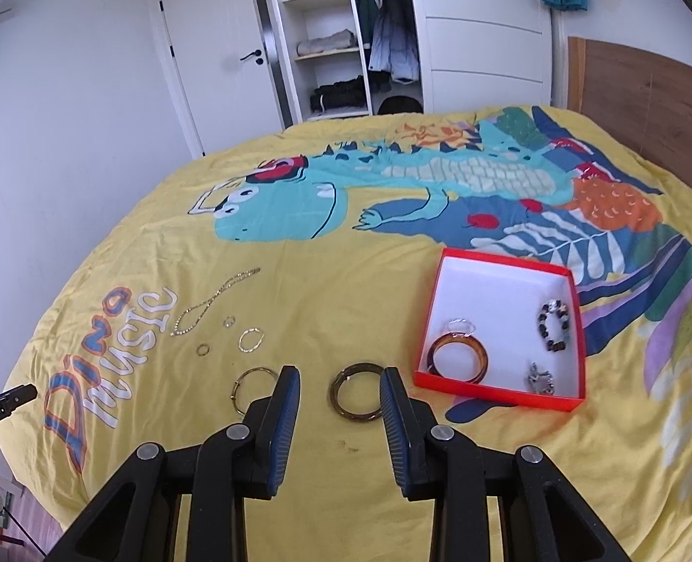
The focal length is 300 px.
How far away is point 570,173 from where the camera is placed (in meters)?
0.585

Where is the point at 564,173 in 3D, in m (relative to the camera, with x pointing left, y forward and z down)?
(-0.562, 0.597, -0.285)

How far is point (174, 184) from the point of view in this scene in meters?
1.013

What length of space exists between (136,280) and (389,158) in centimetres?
71.8

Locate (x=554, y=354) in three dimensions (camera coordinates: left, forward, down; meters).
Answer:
(-0.269, 0.314, 0.090)

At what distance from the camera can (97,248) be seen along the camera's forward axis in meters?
0.798

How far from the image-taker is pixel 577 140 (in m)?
0.645

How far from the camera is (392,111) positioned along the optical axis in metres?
1.725

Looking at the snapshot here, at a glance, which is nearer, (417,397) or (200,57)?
(417,397)

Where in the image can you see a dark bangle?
(355,399)

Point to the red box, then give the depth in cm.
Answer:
[489, 392], 28.0 cm

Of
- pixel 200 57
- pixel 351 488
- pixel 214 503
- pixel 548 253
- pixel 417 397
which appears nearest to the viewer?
pixel 214 503

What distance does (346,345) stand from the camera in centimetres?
38.2

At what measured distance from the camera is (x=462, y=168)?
69.4 centimetres

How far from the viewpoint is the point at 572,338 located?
30.6 cm

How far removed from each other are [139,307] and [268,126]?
1836 millimetres

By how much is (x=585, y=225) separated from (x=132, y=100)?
98.99 inches

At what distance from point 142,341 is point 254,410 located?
0.468 meters

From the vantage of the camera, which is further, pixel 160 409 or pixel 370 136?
pixel 370 136
